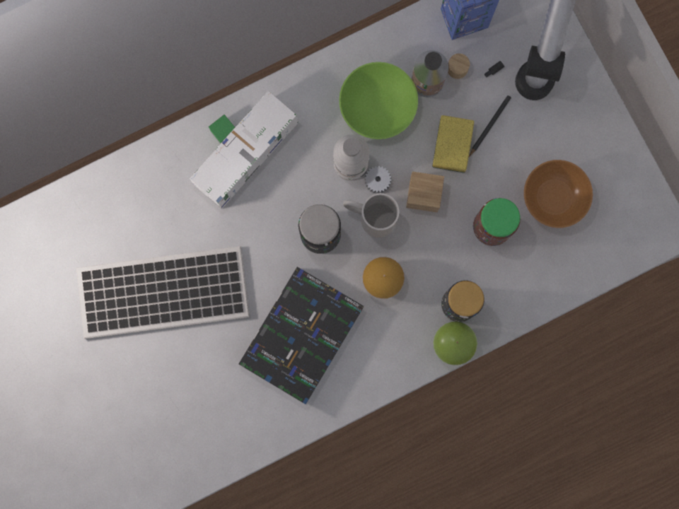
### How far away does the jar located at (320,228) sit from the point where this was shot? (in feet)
7.1

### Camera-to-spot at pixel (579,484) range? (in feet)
10.3

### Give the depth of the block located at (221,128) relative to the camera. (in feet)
7.5

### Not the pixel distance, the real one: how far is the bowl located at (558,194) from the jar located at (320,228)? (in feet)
1.5

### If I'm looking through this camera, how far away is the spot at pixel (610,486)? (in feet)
10.3

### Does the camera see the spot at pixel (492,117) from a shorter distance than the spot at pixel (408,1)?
Yes.

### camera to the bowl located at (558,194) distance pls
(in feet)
7.6

